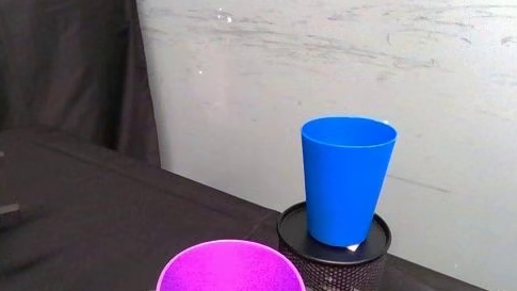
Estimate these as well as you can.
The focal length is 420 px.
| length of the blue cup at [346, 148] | 0.095 metres |
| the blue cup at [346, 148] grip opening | 0.050 metres |
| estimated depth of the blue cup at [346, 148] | 0.261 metres |
